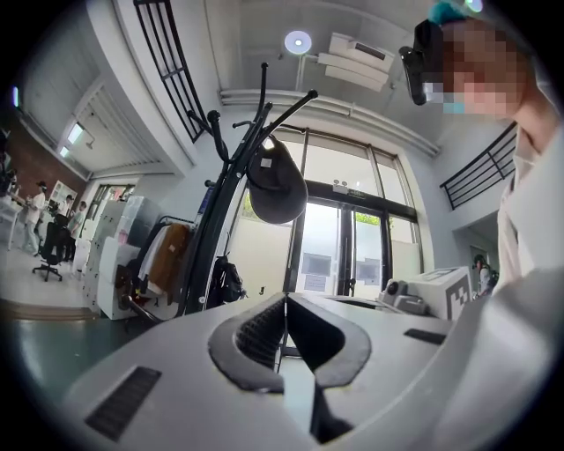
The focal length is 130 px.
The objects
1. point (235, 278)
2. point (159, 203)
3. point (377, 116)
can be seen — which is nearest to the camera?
point (235, 278)

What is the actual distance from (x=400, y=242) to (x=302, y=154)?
2.611m

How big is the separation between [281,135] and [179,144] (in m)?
2.235

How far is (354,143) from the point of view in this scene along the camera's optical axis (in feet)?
9.439

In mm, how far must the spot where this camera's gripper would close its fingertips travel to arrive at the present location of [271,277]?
1791

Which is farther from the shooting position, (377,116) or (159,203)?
(377,116)

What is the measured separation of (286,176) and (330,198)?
6.587 feet

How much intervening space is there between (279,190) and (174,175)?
8.691 feet

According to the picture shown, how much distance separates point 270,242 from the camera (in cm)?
193.6

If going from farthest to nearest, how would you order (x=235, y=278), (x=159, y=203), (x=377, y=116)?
(x=377, y=116) → (x=159, y=203) → (x=235, y=278)

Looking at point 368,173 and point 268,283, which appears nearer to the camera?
point 268,283

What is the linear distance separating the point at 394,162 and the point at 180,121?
190.66 inches

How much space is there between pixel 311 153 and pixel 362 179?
1.216 m

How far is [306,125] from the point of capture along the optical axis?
2.782 meters

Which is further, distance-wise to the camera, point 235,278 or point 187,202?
point 187,202

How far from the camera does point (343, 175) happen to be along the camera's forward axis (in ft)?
8.119

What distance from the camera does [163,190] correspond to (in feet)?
5.910

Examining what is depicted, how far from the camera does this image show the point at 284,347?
4.747ft

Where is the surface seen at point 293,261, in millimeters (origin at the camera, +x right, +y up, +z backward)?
(130, -492, -1847)

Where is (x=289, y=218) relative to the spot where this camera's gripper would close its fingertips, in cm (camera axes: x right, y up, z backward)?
(0.5, 7.3, -19.0)

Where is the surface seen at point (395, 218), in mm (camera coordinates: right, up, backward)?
(2243, 154, -2229)

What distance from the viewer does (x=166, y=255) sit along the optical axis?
109.4 centimetres

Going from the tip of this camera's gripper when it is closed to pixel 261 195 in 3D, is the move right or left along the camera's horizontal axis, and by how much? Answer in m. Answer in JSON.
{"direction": "left", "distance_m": 0.062}

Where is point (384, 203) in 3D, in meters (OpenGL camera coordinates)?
(1.948, 0.455, -2.202)

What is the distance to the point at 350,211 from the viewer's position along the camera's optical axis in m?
2.152

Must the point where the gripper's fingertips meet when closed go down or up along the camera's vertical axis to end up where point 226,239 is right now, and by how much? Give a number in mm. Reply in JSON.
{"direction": "down", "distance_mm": 94}

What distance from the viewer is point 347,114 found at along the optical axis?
2.451 metres
